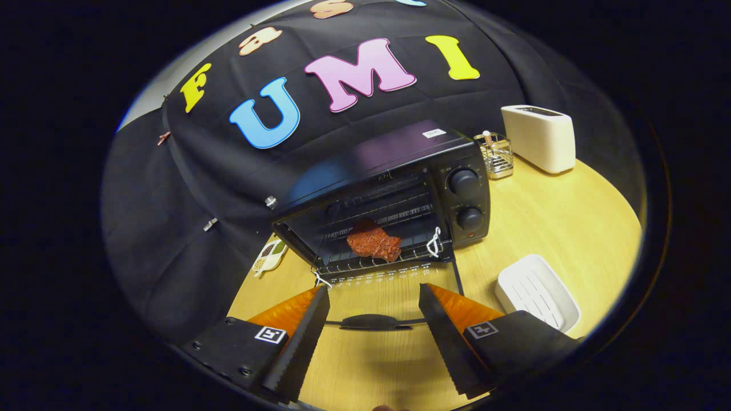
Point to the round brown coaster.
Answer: No round brown coaster visible
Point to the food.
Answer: [374, 241]
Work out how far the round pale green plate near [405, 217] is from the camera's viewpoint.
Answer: No round pale green plate in view
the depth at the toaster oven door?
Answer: 0.282 metres
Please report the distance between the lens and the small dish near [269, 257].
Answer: 0.508 metres
